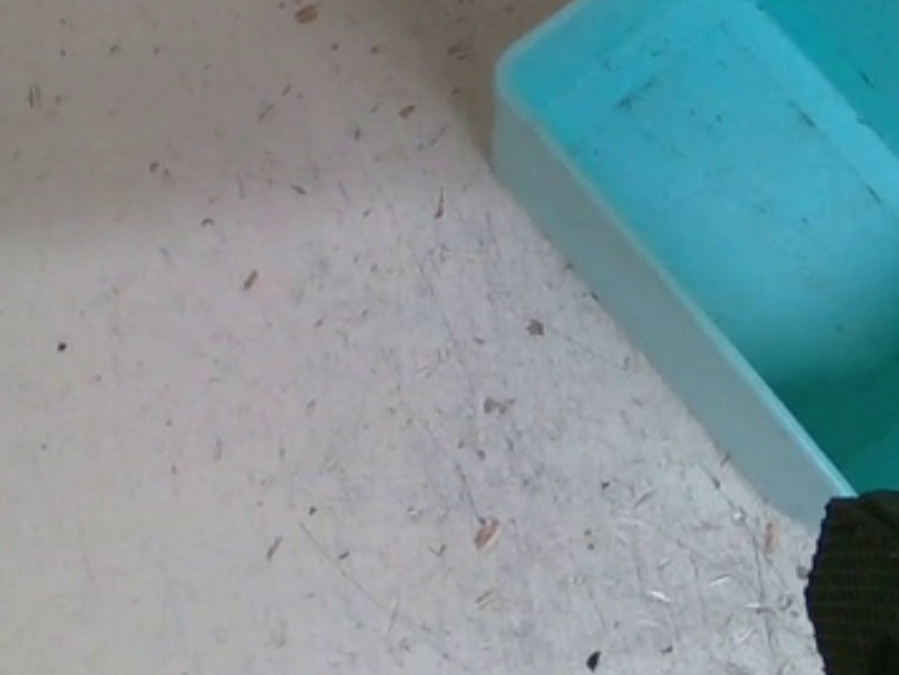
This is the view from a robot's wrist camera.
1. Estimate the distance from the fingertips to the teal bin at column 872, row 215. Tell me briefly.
I'd put it at 224 millimetres.
